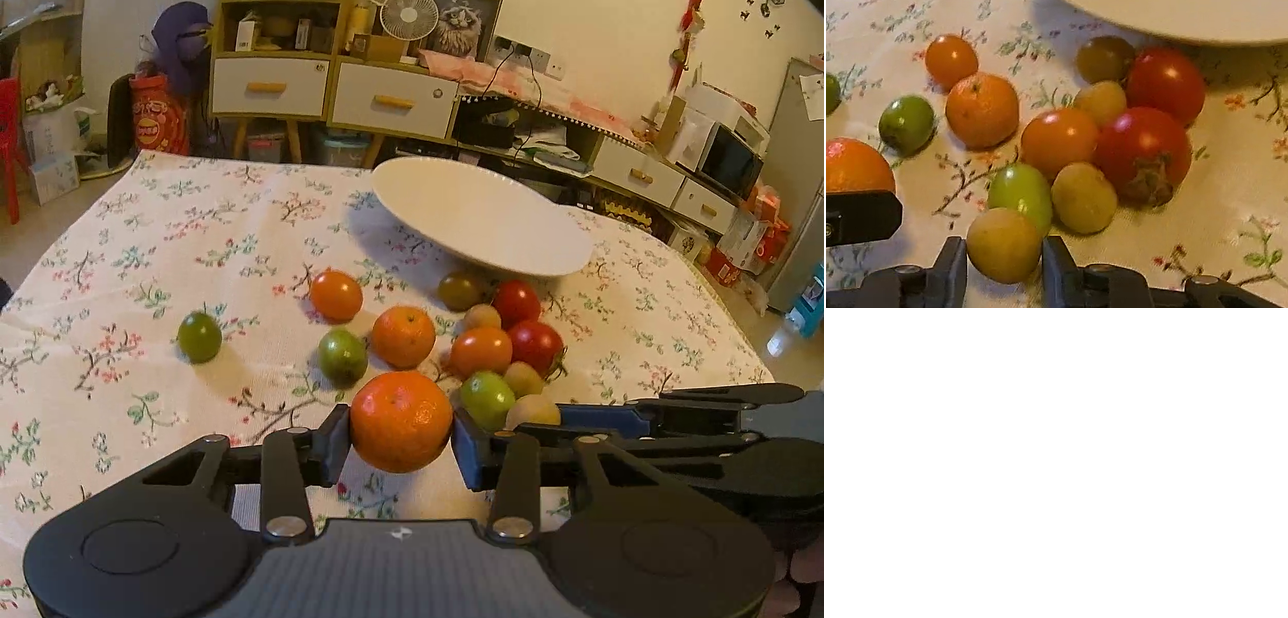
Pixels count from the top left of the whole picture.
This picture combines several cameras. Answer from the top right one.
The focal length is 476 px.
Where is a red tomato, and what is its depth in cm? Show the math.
Position in the image: (1142, 156)
Edges: (1118, 117), (1173, 192)
Apparent span = sqrt((1173 - 1118)^2 + (192 - 117)^2) = 93 px
Real span: about 3.7 cm
Distance from the camera = focal length * real span / apparent span = 476 * 3.7 / 93 = 18.9 cm
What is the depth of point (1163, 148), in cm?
17.3
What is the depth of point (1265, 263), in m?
0.15
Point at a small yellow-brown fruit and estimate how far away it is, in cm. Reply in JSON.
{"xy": [1006, 245], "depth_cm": 13.8}
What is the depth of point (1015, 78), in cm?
27.1
